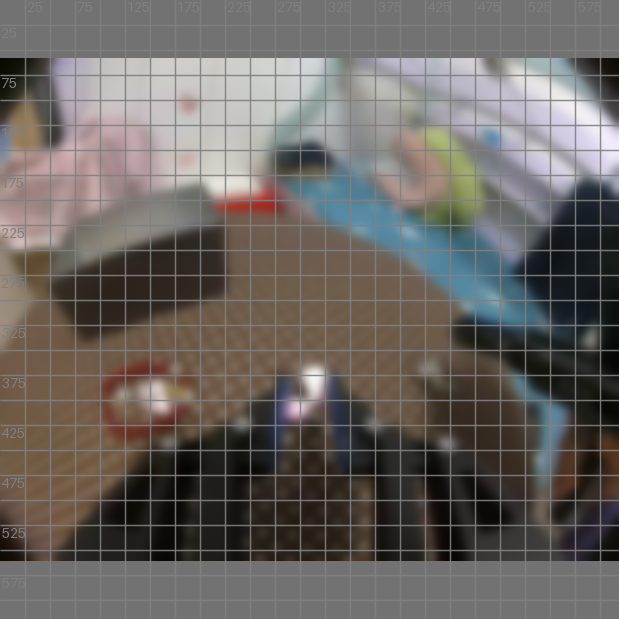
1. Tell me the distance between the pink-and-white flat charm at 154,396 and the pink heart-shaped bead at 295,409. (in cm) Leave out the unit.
9.1
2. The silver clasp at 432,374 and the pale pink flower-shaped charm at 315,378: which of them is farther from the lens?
silver clasp
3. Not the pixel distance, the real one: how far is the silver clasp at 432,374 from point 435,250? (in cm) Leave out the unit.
97.4
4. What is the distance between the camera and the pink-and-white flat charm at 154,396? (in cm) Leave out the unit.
12.1
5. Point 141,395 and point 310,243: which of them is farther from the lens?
point 310,243
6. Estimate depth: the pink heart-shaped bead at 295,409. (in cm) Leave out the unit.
11.3
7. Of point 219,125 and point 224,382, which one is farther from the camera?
point 219,125
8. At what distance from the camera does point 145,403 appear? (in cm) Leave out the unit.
12.2
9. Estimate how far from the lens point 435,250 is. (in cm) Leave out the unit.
96.1
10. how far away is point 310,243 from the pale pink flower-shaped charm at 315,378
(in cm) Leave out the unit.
17.8
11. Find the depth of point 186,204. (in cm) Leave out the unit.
20.1
